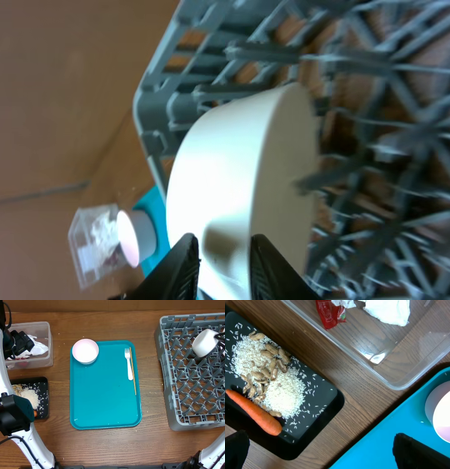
Let me know the depth of the black tray at column 317, row 393. (in centimetres)
About 30.3cm.
side-to-side offset of the black tray at column 317, row 393 from fingertips
(in centimetres)
0.8cm to the left.
